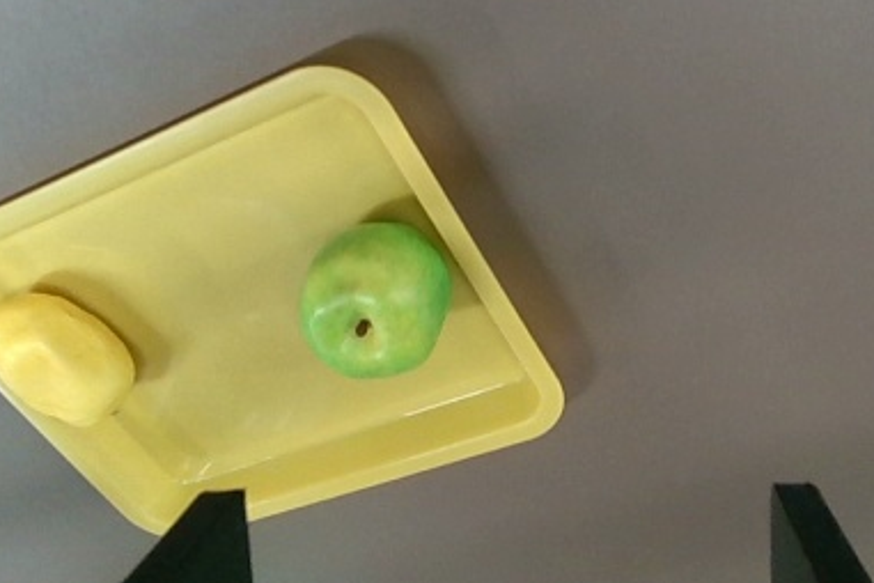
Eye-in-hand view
### gripper aperture needed for the apple near (377, 285)? Measure in cm. No need to be exact. Number only.
8

### Please tell me the depth of the apple near (377, 285) as seen from the camera. Measure in cm. No need to be exact. Number only.
45

